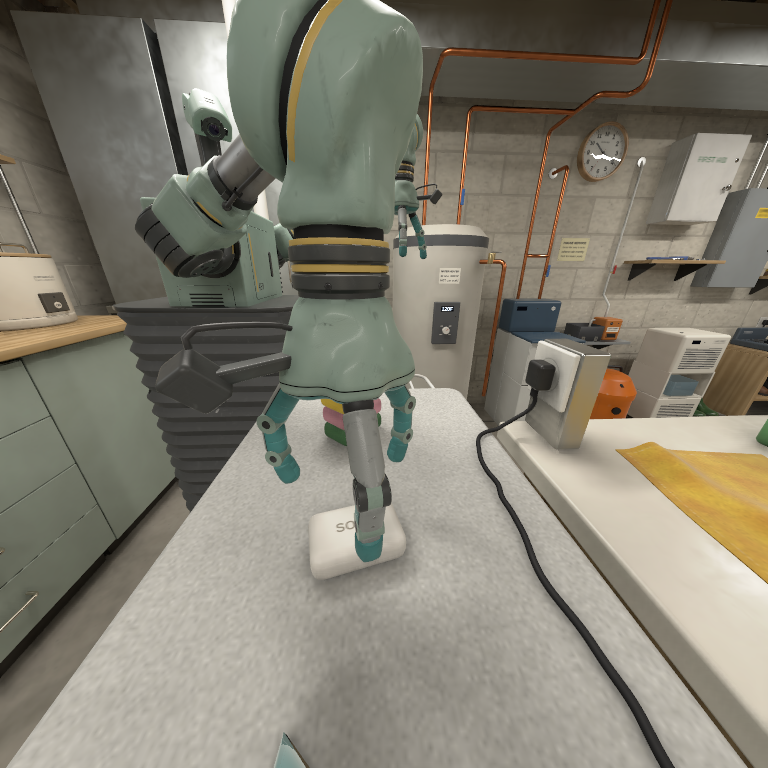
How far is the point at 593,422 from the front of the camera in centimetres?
48.5

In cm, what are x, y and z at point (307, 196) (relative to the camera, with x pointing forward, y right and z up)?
(13.0, -3.7, 9.0)

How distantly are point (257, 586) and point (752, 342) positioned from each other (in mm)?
3608

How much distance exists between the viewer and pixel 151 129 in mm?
1164

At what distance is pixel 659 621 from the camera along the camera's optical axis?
0.221 meters

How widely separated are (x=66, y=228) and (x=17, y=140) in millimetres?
359

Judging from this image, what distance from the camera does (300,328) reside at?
15.0 cm

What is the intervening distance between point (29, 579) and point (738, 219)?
4023 millimetres

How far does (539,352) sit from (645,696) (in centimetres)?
36.5

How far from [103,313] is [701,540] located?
8.366 feet

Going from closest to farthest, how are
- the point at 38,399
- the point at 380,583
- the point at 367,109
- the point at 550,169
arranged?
the point at 367,109
the point at 380,583
the point at 38,399
the point at 550,169

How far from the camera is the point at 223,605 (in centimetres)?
20.1

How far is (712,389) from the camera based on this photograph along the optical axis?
7.763 ft

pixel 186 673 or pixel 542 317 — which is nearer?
pixel 186 673

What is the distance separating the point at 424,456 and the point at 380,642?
204mm

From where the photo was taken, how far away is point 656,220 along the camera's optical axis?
6.162ft

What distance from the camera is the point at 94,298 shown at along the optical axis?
1622 millimetres

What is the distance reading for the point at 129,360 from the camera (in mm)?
1168

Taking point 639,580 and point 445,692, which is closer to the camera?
point 445,692

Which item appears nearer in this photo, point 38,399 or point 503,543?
point 503,543

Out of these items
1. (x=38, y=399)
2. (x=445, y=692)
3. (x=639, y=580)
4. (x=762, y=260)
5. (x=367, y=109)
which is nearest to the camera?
(x=367, y=109)

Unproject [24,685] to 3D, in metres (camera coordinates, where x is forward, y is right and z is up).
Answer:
(0.783, -1.033, -0.866)

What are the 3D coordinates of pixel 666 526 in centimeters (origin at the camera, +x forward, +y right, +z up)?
(28.8, 29.8, -15.1)
